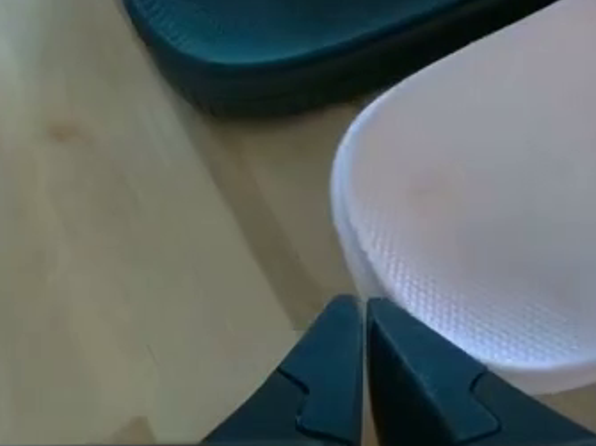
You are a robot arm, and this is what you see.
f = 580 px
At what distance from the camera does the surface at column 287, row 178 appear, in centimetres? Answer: ~16.0 cm
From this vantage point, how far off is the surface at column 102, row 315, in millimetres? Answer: ~158 mm
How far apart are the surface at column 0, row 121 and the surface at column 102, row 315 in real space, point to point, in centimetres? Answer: ~7.4 cm
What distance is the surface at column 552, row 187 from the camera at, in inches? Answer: ~5.3 in
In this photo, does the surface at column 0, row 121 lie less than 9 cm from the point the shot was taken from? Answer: Nope
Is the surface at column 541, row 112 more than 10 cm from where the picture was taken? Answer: Yep
